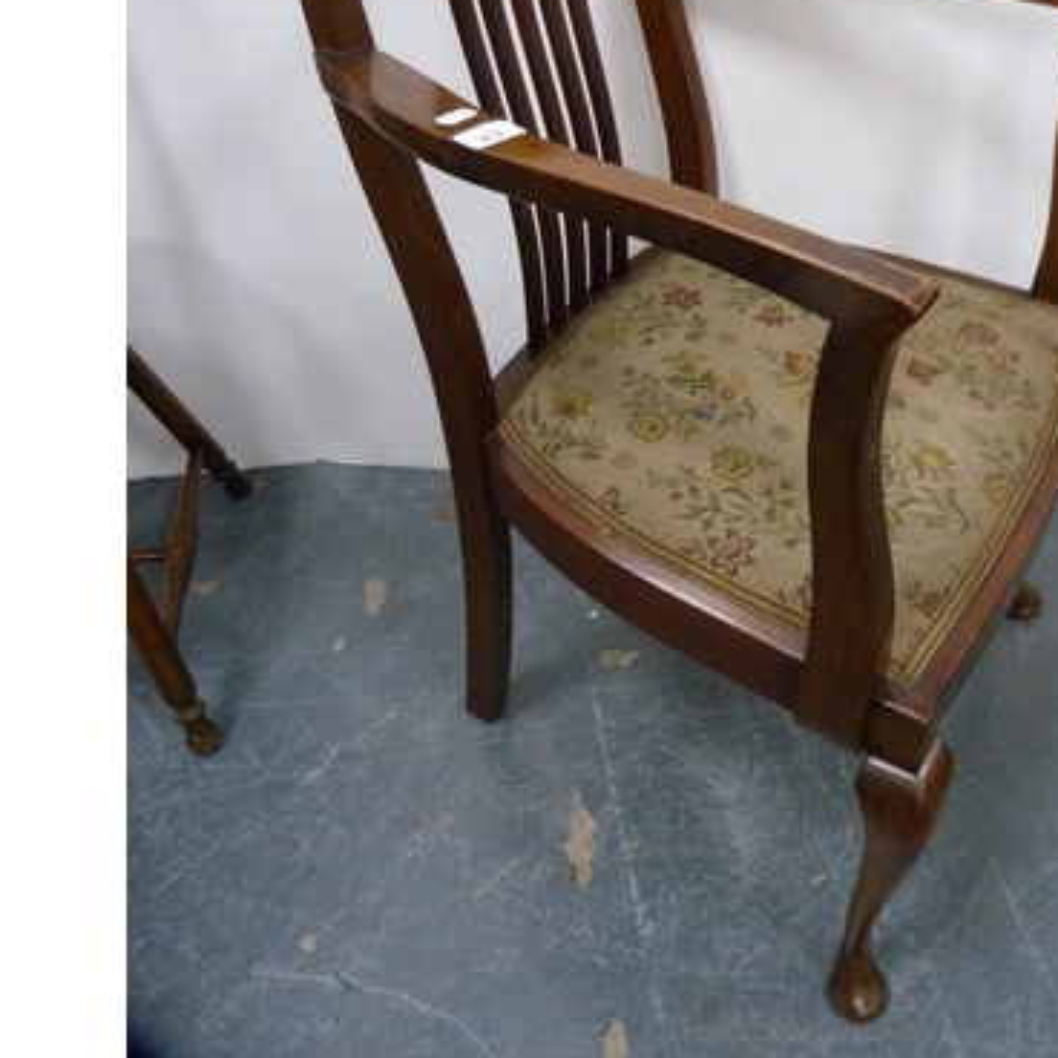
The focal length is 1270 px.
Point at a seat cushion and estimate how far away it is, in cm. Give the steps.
Position in the image: (740, 438)
Edges: (504, 415), (1045, 455)
Span in pixels = √((1045 − 504)² + (455 − 415)²) = 542 px
Actual span ≈ 44.7 cm
Depth = focal length × actual span ÷ span in pixels = 1270 × 44.7 ÷ 542 = 104.7 cm
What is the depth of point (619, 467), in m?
1.023
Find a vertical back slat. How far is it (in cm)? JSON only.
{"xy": [524, 18], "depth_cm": 107.6}
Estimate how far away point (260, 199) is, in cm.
143.3
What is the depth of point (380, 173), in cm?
94.7
